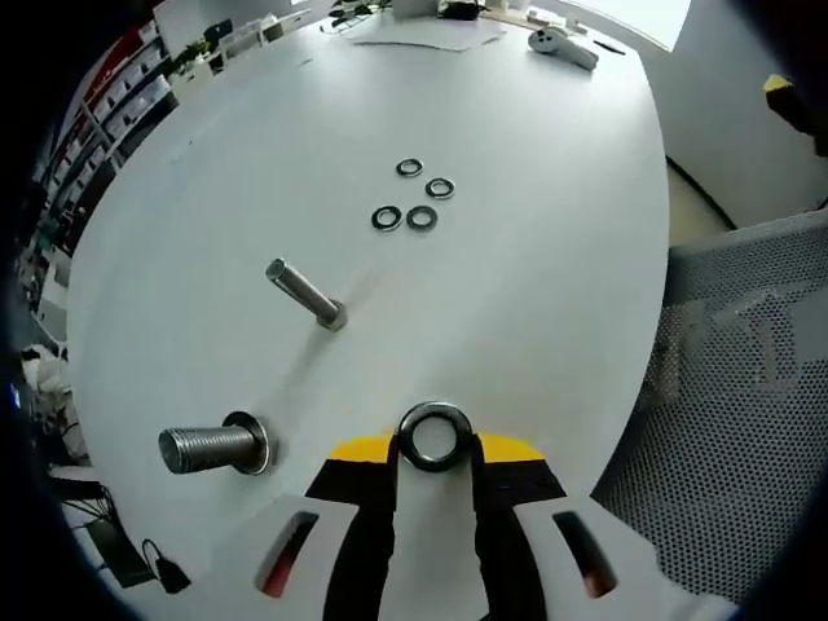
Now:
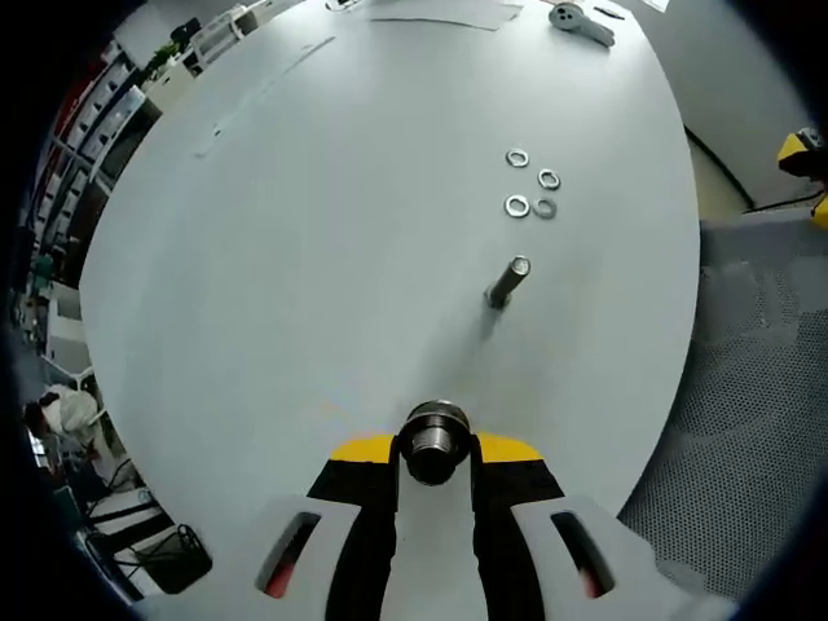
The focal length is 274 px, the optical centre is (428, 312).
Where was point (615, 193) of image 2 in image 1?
[538, 203]
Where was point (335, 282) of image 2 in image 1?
[207, 286]
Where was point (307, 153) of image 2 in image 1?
[233, 166]
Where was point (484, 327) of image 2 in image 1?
[307, 351]
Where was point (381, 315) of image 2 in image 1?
[227, 321]
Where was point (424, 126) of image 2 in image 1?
[331, 139]
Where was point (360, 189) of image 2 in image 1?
[252, 201]
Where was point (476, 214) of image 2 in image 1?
[337, 225]
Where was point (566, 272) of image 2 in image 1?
[427, 296]
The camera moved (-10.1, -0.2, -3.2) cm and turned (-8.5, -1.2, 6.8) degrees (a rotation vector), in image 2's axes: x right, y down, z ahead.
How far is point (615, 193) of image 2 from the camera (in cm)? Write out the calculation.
Same point in image 1: (538, 203)
Lens distortion: too large to triangulate
Depth by eye ≈ 18.9 cm
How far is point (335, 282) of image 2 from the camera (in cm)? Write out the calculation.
Same point in image 1: (207, 286)
Lens distortion: too large to triangulate
Depth by eye ≈ 19.0 cm
